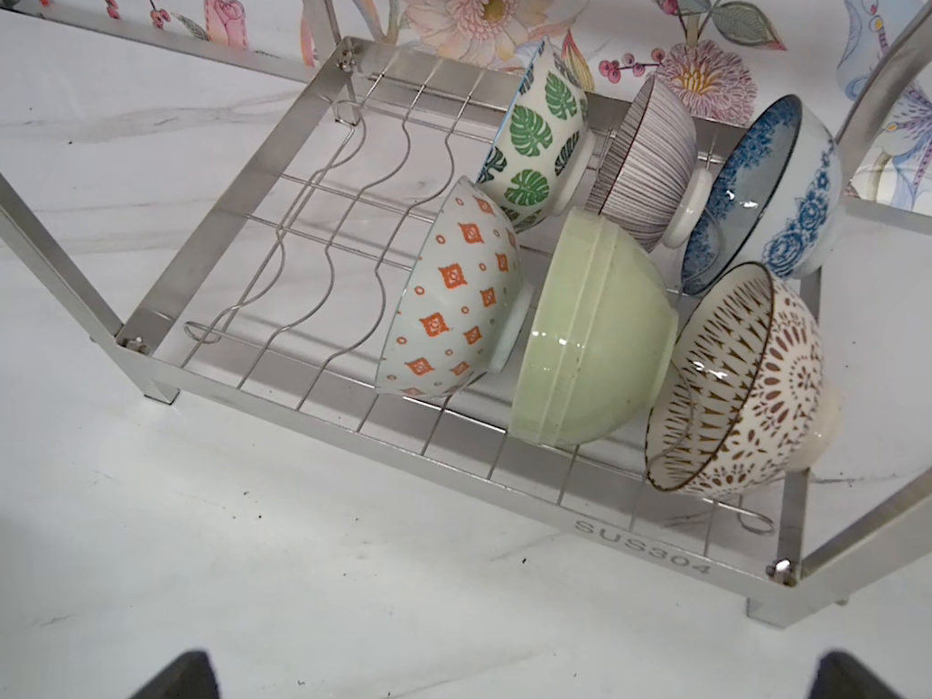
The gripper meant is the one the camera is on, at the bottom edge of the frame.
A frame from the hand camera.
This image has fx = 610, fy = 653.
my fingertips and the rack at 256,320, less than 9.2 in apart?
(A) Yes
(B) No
B
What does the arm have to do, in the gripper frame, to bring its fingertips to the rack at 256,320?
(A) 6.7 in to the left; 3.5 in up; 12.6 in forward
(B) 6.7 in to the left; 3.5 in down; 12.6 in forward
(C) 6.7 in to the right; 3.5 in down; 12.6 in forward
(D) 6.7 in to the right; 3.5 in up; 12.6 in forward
B
